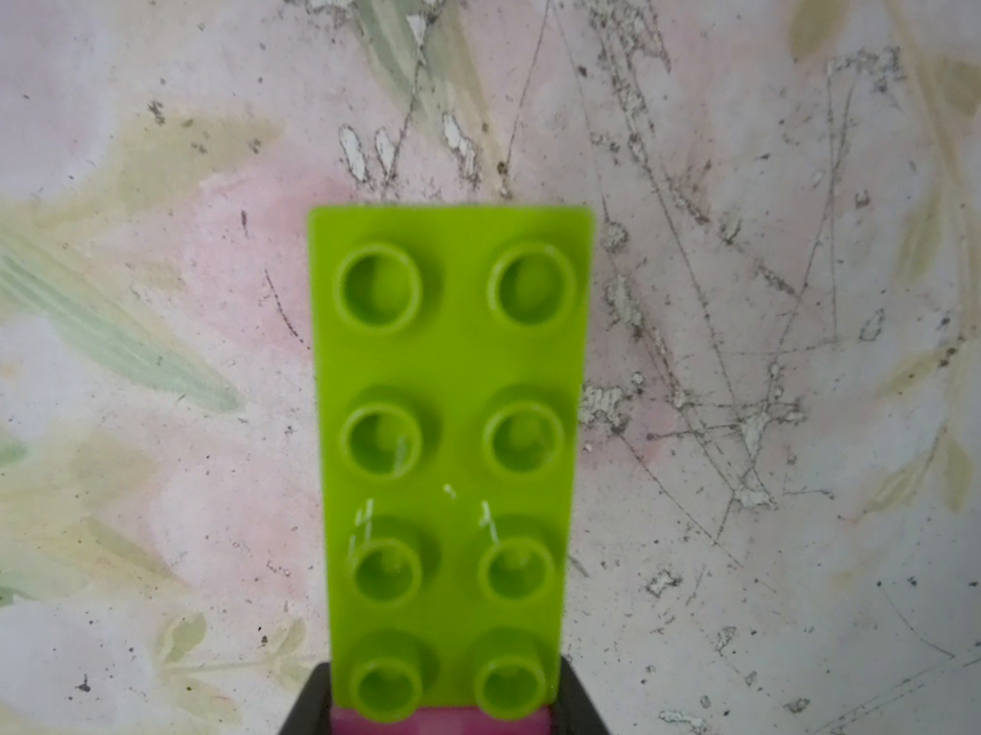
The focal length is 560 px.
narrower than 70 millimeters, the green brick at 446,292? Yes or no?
yes
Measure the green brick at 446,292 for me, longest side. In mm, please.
roughly 61 millimeters
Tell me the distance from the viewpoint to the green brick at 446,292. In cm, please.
roughly 6.3 centimeters
